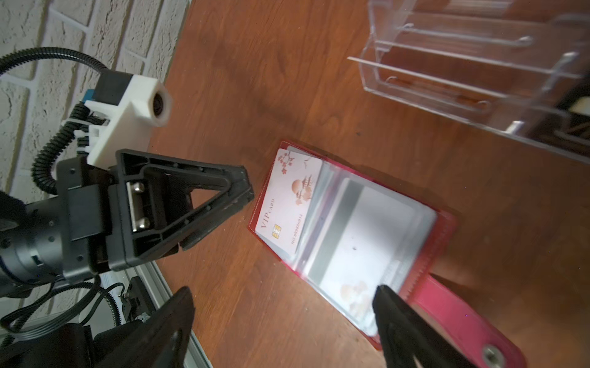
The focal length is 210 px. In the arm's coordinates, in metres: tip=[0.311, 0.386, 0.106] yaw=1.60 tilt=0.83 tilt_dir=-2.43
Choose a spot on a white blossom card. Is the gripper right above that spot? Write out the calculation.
White blossom card: at (294, 197)
Going straight down, the gripper lands at: (341, 261)
Gap right in the image ≈ -0.045 m
Gap up in the image ≈ 0.049 m
Image right, in the arm's axes = (cos(yaw), sin(yaw)) = (cos(1.60), sin(1.60)) = (-0.029, 1.000)
Image up, in the arm's axes = (-sin(yaw), cos(yaw)) = (-1.000, -0.029)
Move = gap right × image right + gap up × image up = -0.045 × (-0.029, 1.000) + 0.049 × (-1.000, -0.029) = (-0.048, -0.046) m
Target = tip + move = (0.311, 0.386) + (-0.048, -0.046) = (0.263, 0.340) m
Length of the move = √((-0.048)² + (-0.046)²) = 0.066 m
Lined up (within 0.02 m)? 0.066 ≥ 0.02, so no
